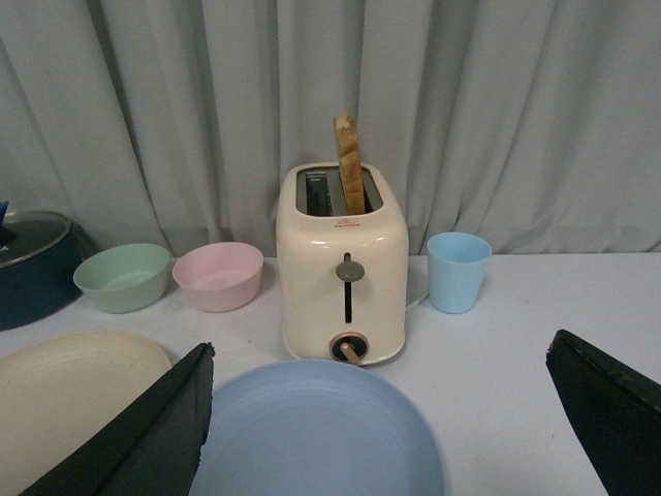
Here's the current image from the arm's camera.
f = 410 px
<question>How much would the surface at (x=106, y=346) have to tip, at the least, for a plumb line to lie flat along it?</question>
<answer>58 deg</answer>
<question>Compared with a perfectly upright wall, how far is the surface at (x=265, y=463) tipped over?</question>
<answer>89 deg</answer>
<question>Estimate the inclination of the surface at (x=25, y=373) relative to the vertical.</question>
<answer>64 deg</answer>
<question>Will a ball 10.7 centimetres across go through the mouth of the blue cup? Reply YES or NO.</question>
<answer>NO</answer>
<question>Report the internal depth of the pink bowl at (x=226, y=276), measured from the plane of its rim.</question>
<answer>3.9 centimetres</answer>
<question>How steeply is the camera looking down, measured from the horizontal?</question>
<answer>30 deg</answer>
